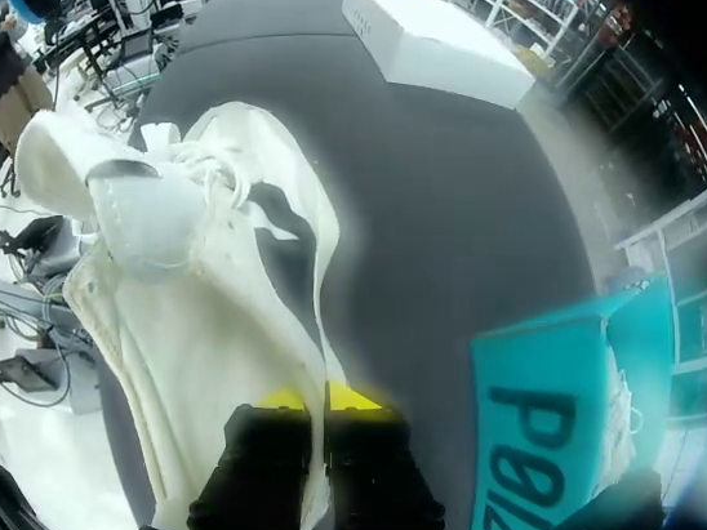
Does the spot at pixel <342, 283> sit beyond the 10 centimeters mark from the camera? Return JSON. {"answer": true}
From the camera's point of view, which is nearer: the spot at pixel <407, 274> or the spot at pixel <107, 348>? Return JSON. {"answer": "spot at pixel <107, 348>"}
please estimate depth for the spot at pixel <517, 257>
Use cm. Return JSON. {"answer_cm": 30.3}
